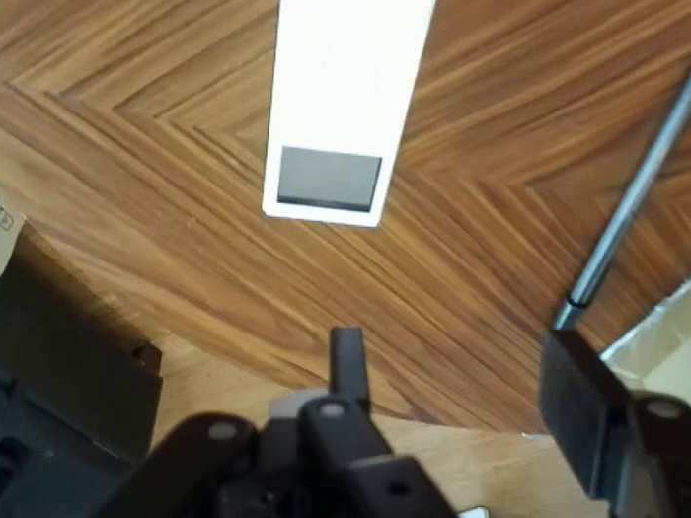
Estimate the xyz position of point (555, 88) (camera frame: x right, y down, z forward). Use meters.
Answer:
(0.070, -0.057, 0.247)

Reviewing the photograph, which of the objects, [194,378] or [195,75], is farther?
[194,378]

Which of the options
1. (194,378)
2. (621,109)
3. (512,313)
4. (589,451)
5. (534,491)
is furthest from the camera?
(534,491)

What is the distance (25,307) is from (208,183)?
4.462ft

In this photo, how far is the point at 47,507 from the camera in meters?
1.649

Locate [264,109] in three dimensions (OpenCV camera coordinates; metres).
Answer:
(-0.028, -0.052, 0.254)

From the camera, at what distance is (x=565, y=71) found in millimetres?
243

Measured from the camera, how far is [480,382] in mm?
362

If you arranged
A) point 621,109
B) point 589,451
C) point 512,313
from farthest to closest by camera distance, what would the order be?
1. point 512,313
2. point 621,109
3. point 589,451

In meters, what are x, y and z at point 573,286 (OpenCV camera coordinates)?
(0.095, 0.012, 0.305)

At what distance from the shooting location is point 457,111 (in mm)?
254

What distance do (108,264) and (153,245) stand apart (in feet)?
0.082

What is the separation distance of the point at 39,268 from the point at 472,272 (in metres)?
1.419

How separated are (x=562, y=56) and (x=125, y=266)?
192 millimetres

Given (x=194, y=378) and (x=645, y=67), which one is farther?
(x=194, y=378)

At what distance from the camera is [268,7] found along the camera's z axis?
229mm

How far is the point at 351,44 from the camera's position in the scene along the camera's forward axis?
9.33 inches

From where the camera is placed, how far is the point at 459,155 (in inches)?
10.49

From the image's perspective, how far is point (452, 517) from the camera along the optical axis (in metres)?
0.090

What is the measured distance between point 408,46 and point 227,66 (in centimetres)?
6.0

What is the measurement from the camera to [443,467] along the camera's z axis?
7.087 ft

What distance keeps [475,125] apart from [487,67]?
0.022 m
